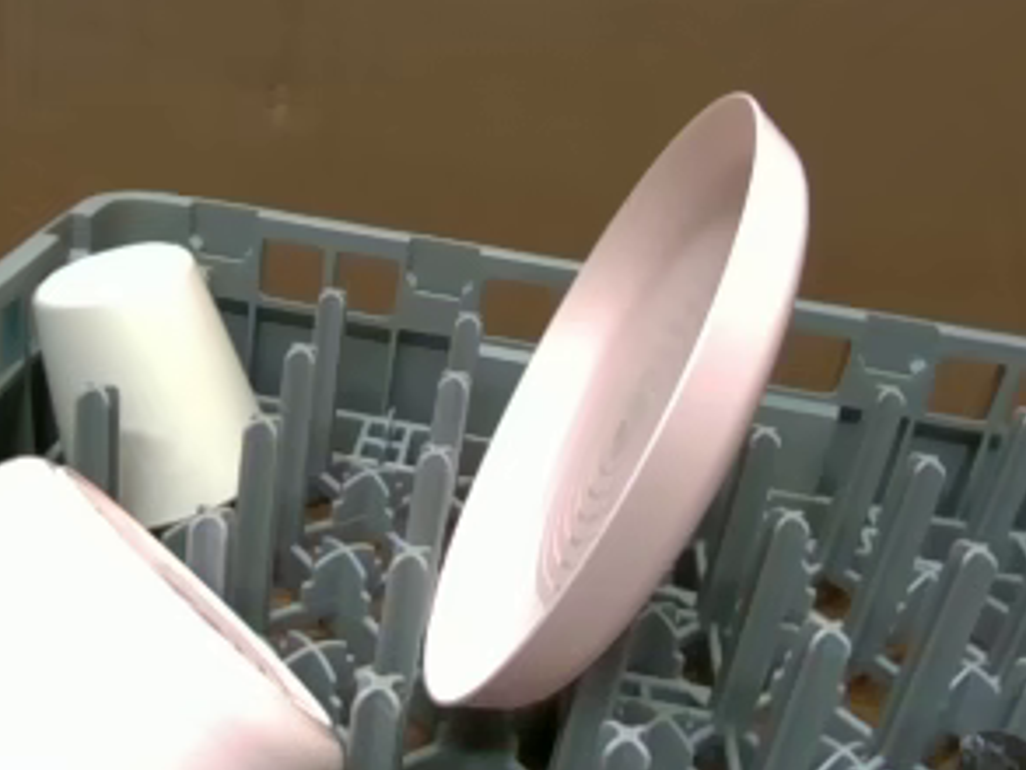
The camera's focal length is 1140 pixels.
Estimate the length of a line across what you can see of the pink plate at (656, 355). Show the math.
Real size ≈ 14.9 cm
Edges: (484, 704), (772, 128)
Size in the image = sqrt((772 - 484)^2 + (704 - 128)^2) = 644 px
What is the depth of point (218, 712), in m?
0.202
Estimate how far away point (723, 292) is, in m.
0.232
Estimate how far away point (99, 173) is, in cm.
62.4
